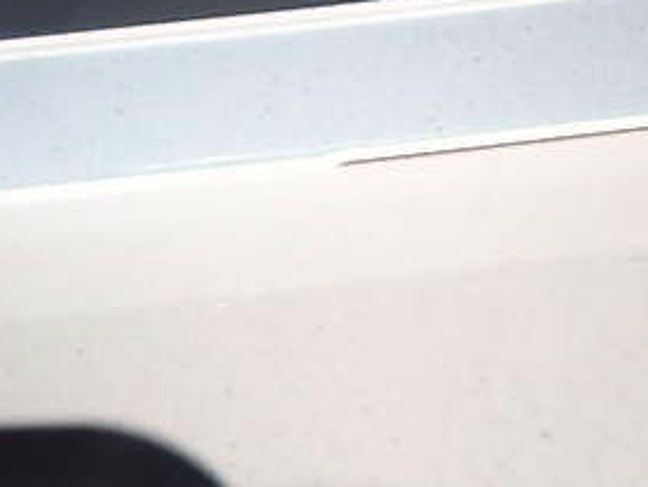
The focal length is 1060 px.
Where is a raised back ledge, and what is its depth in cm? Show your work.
Position in the image: (373, 52)
Endpoints: (346, 5), (361, 145)
Size in the image = √((361 − 346)² + (145 − 5)²) = 141 px
Real size ≈ 5.1 cm
Distance = focal length × real size ÷ size in the image = 1060 × 5.1 ÷ 141 = 38.3 cm
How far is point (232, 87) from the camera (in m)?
0.402
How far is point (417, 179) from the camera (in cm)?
39.8
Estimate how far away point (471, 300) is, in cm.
31.3
